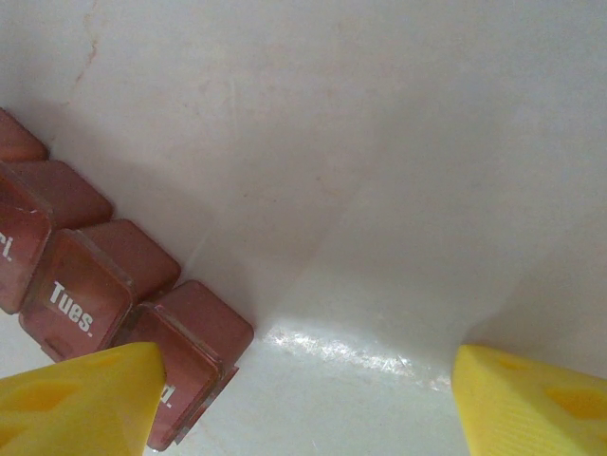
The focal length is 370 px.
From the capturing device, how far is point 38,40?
0.11 meters

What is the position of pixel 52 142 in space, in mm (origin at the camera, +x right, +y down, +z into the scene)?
(-77, -27, 114)

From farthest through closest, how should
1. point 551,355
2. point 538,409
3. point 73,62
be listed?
1. point 73,62
2. point 551,355
3. point 538,409

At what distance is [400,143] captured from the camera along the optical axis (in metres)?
0.08

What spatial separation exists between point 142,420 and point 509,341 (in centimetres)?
8.7

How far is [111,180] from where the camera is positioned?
111 mm

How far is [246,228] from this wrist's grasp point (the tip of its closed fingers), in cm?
3.8

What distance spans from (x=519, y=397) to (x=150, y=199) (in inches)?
3.96

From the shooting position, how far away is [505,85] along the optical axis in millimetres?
75

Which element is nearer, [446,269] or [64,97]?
[446,269]

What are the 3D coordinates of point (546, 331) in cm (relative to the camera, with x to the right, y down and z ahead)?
(5.5, 2.3, 8.3)

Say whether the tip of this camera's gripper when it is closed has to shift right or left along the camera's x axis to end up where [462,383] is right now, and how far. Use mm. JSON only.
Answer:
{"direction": "right", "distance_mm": 37}

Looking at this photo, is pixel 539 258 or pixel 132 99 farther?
pixel 132 99

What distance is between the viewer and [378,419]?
0.331 ft

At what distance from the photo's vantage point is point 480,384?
0.265 feet

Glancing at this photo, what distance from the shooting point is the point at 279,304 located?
0.10 m

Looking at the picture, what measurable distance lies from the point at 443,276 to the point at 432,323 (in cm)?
1.2

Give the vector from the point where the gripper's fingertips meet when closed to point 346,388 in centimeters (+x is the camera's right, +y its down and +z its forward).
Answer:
(1.1, 1.0, 0.8)

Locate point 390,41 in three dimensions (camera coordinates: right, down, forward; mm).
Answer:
(19, -40, 80)

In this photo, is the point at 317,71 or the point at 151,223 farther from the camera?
the point at 151,223

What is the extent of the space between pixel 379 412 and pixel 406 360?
1.8 cm

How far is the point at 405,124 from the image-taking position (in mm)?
82

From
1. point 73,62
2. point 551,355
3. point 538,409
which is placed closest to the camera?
point 538,409

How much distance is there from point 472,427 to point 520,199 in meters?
0.05

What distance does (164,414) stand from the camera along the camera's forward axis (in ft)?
0.31

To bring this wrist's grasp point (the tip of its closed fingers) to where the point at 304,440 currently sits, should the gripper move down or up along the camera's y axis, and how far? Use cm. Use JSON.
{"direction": "down", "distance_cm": 2.9}

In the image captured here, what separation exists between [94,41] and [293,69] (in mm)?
59
